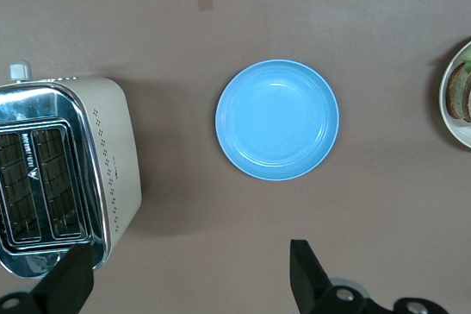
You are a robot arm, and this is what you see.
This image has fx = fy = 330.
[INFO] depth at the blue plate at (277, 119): 55.4 centimetres
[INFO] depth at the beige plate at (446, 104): 54.2 centimetres
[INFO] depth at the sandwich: 50.1 centimetres
